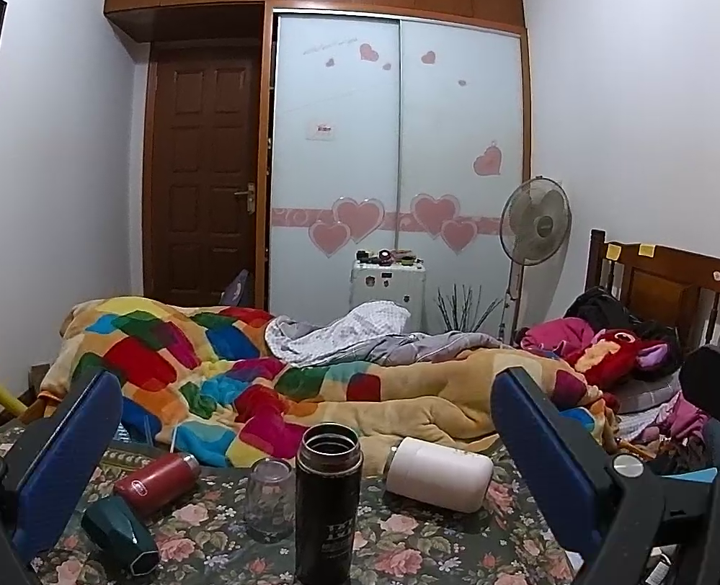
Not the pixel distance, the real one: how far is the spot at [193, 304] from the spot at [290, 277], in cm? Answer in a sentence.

As the crow flies, the spot at [193, 304] to the spot at [290, 277] is 101.0 cm.

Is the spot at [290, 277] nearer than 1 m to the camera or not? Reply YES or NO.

NO

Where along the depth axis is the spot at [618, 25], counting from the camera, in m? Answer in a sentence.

The distance between the lens and the spot at [618, 25] is 1.443 m.

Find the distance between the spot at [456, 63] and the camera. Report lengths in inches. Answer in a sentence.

The range from the camera to the spot at [456, 63] is 90.5 in.

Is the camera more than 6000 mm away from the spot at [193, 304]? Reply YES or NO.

NO

